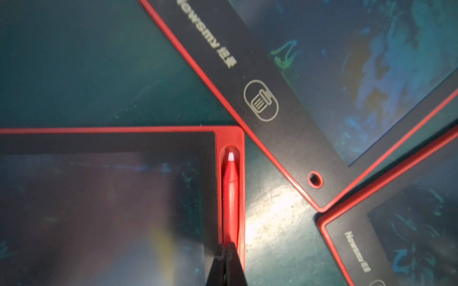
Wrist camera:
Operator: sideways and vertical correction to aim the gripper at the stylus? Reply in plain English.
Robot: Lining the jaws up with the stylus requires a translation of 0.3 centimeters to the right and 4.0 centimeters up.
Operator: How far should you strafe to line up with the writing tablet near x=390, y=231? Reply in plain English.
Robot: Taken left-right from the claw, the writing tablet near x=390, y=231 is located 10.7 centimeters to the right.
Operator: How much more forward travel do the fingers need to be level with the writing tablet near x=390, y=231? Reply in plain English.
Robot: The remaining forward travel before the fingers are even with the writing tablet near x=390, y=231 is 0.9 centimeters.
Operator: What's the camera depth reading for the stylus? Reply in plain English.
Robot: The photo places the stylus at a depth of 8.5 centimeters.
